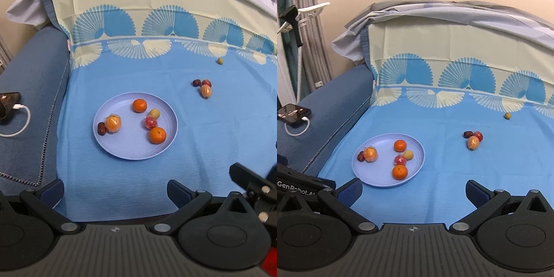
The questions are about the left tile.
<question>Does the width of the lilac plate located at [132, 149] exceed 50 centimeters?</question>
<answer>no</answer>
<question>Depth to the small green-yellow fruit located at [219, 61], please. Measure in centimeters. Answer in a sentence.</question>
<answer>The camera sees the small green-yellow fruit located at [219, 61] at a depth of 46.7 centimeters.</answer>
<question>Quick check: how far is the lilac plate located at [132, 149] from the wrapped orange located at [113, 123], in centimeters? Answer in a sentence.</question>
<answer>The lilac plate located at [132, 149] and the wrapped orange located at [113, 123] are 7.1 centimeters apart.</answer>
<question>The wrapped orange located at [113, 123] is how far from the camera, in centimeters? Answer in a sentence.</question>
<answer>The distance from the camera to the wrapped orange located at [113, 123] is 35.7 centimeters.</answer>
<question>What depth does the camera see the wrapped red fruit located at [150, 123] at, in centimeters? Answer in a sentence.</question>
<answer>The wrapped red fruit located at [150, 123] sits 35.5 centimeters from the camera.</answer>
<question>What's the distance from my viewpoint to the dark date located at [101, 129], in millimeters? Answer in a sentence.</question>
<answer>The dark date located at [101, 129] appears at a camera distance of 367 millimeters.</answer>
